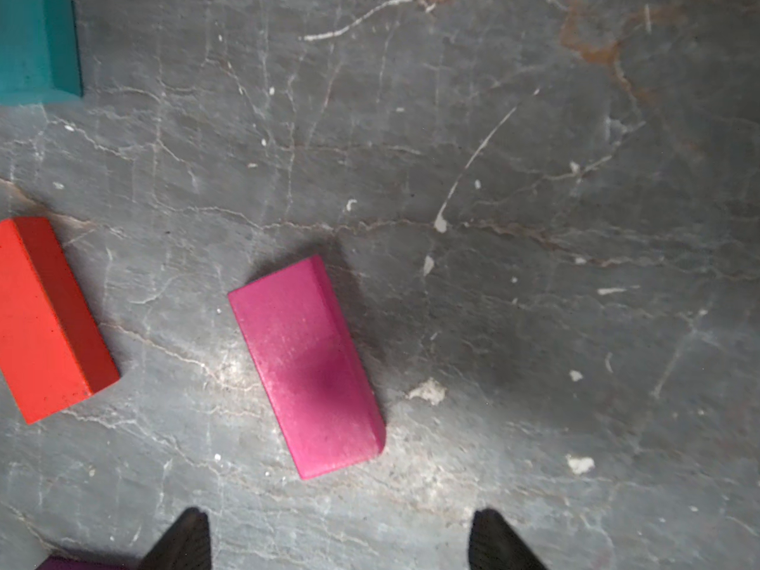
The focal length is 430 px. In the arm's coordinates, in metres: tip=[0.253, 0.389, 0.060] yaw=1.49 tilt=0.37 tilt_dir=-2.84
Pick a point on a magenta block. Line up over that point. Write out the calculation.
Magenta block: pixel (305, 364)
Going straight down, the gripper lands at: (368, 448)
Gap right in the image ≈ -0.019 m
Gap up in the image ≈ 0.024 m
Image right, in the arm's axes = (cos(yaw), sin(yaw)) = (cos(1.49), sin(1.49)) = (0.081, 0.997)
Image up, in the arm's axes = (-sin(yaw), cos(yaw)) = (-0.997, 0.081)
Move = gap right * image right + gap up * image up = -0.019 * (0.081, 0.997) + 0.024 * (-0.997, 0.081) = (-0.025, -0.017) m
New position = tip + move = (0.253, 0.389) + (-0.025, -0.017) = (0.228, 0.372) m
Distance to move = sqrt((-0.025)^2 + (-0.017)^2) = 0.030 m
Lined up before moving (within 0.02 m)? 0.030 >= 0.02, so no
